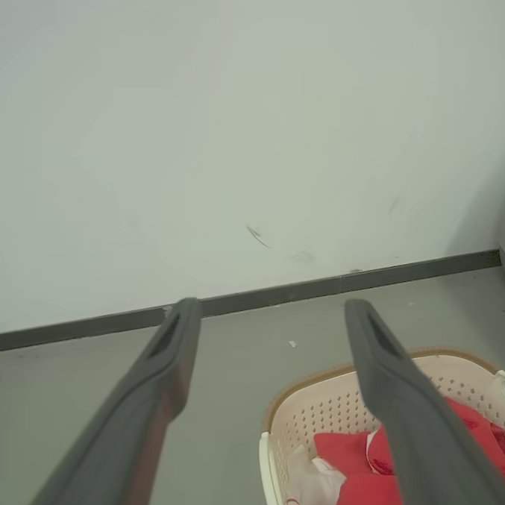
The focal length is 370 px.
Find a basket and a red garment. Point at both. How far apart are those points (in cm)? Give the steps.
Basket: pixel (318, 407), depth: about 44.4 cm
Red garment: pixel (342, 448), depth: about 44.1 cm
Offset in the image plane: about 5.7 cm
Depth offset = 44.4 - 44.1 = 0.3 cm
Total distance = sqrt(offset in the image plane^2 + depth offset^2) = sqrt(5.7^2 + 0.3^2) = 5.7 cm
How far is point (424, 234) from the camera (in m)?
0.704
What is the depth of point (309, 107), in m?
0.532
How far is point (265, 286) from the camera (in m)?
0.731
